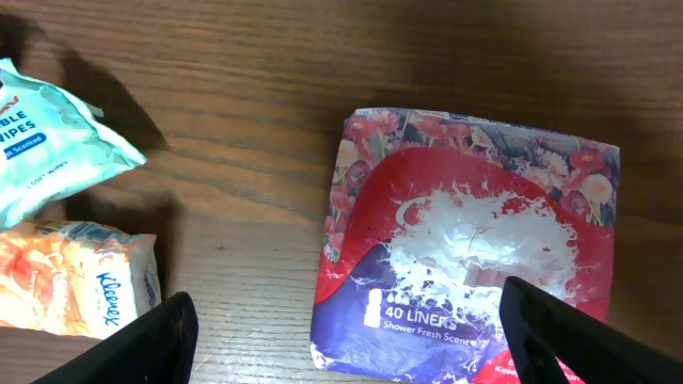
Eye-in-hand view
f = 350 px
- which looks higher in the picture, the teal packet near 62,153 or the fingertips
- The teal packet near 62,153 is higher in the picture.
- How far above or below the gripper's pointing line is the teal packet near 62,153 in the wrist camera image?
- In the wrist view, the vertical jog that puts the tool tip in line with the teal packet near 62,153 is 17 mm up.
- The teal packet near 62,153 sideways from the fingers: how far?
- Taken left-right from the claw, the teal packet near 62,153 is located 137 mm to the left.
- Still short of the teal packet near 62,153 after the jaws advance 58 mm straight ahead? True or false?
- True.
